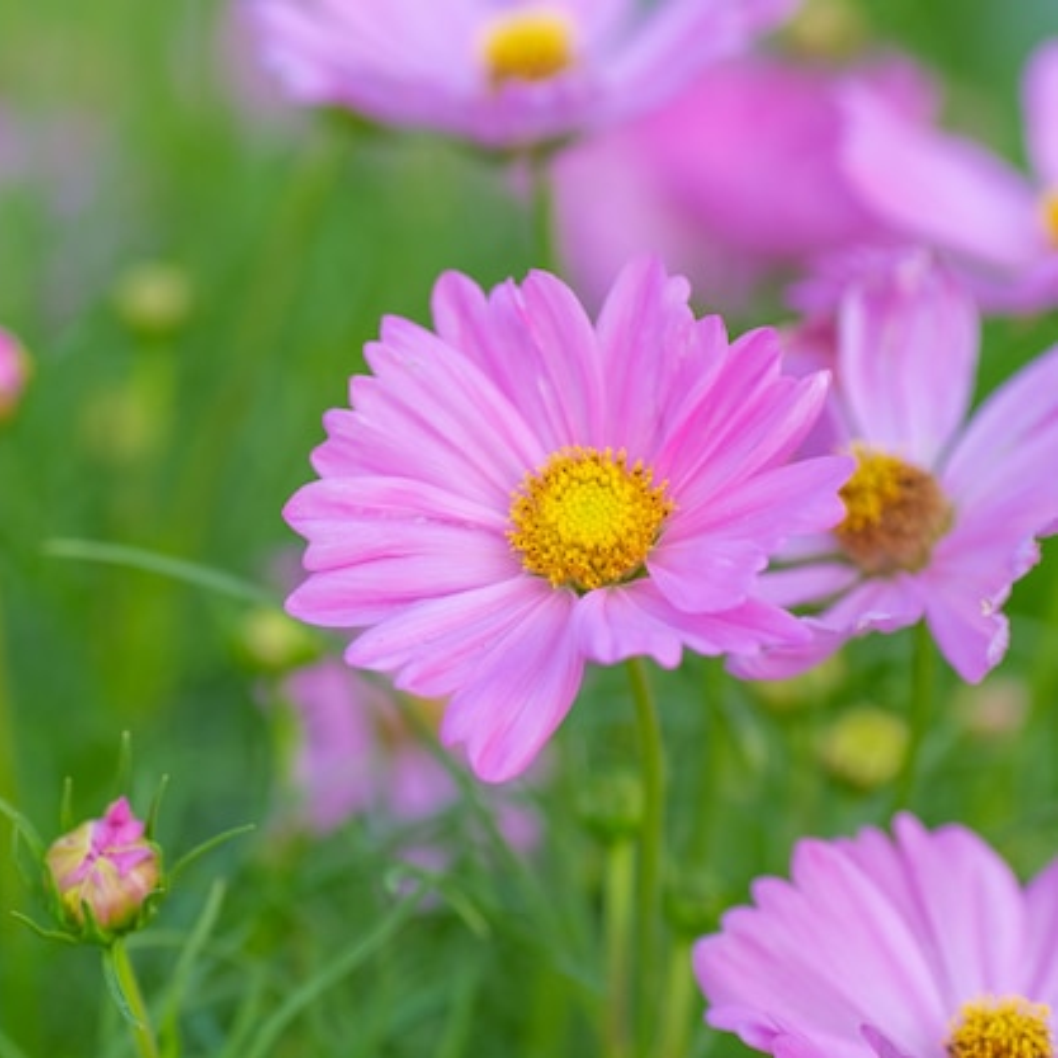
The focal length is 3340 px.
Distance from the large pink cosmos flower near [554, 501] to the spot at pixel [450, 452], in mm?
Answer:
Approximately 13 mm.
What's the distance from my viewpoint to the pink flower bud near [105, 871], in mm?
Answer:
Approximately 377 mm.
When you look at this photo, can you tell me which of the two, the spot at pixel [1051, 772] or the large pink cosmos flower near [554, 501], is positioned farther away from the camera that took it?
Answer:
The spot at pixel [1051, 772].
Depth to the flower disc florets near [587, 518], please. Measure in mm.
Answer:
Approximately 384 mm.
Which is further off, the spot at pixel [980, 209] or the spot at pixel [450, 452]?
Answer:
The spot at pixel [980, 209].
